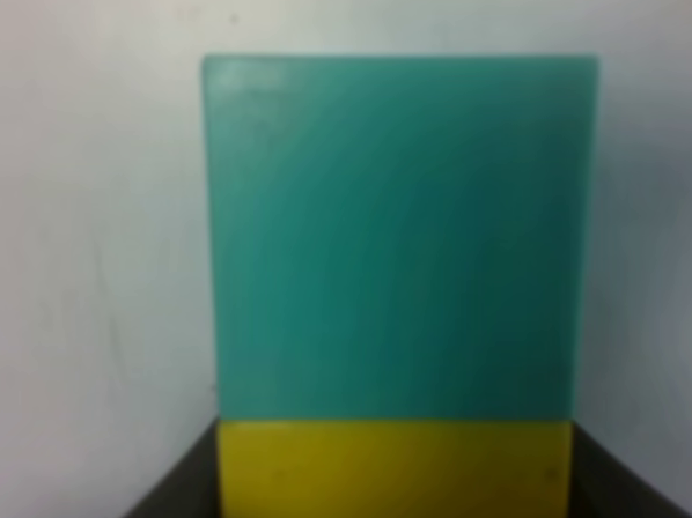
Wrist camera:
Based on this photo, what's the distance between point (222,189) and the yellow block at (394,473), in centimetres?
Best guess: 4.3 centimetres.
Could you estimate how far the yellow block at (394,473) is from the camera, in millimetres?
Around 92 millimetres.
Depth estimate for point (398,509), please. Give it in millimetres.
I'd estimate 93 millimetres.
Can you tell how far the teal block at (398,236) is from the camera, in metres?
The teal block at (398,236) sits about 0.085 metres away.
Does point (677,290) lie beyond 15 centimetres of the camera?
Nope
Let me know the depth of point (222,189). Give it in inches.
It's 3.3 inches away.
